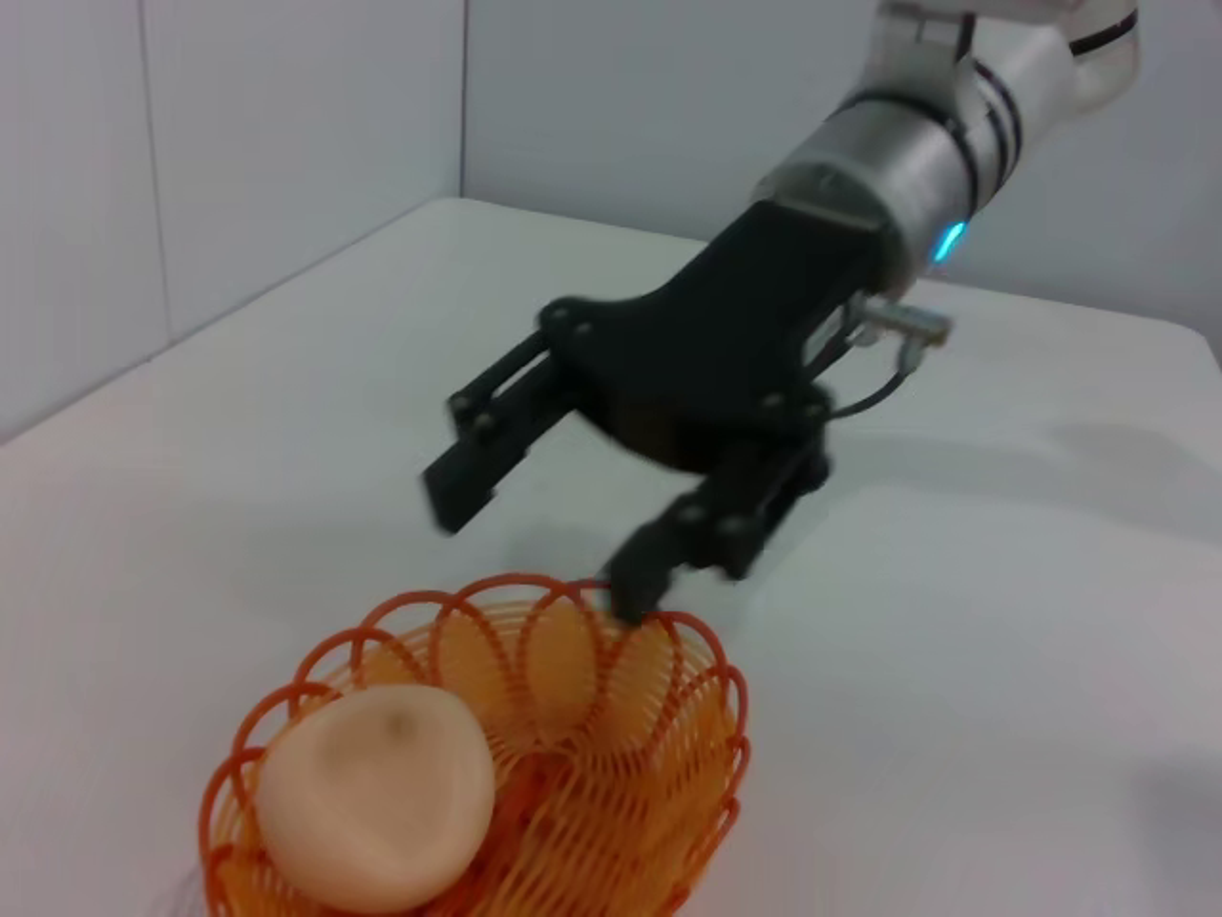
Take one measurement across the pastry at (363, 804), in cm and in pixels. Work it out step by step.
Real size ≈ 6.3 cm
Edge pixels: (263, 832), (493, 769)
Size in the image = √((493 − 263)² + (832 − 769)²) = 238 px
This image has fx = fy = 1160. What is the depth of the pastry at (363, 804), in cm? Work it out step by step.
Depth = focal length × real size ÷ size in the image = 1160 × 6.3 ÷ 238 = 30.7 cm
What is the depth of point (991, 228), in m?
0.852
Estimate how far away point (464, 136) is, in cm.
91.0
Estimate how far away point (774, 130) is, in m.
0.848
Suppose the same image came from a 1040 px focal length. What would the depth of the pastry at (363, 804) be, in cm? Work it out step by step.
Depth = focal length × real size ÷ size in the image = 1040 × 6.3 ÷ 238 = 27.5 cm
